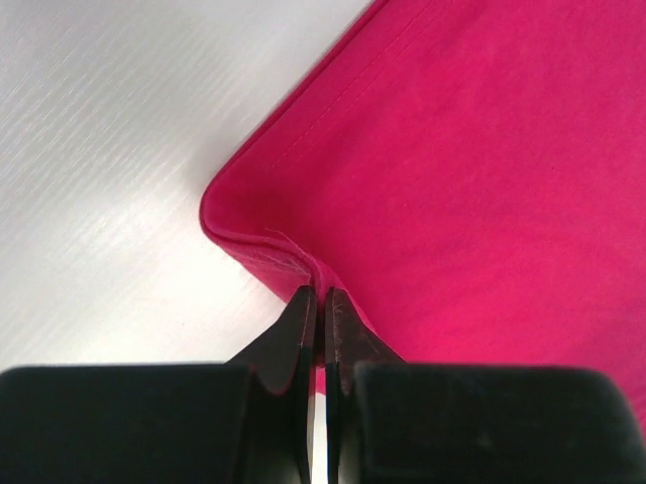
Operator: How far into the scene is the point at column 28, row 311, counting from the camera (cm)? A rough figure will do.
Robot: 18 cm
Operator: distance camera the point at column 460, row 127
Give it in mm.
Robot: 209 mm
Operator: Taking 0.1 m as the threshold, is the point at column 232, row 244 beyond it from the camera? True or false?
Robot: True
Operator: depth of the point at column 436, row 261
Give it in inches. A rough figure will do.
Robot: 10 in
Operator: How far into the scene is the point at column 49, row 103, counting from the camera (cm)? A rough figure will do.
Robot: 15 cm
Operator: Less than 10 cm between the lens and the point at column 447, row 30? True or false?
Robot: False
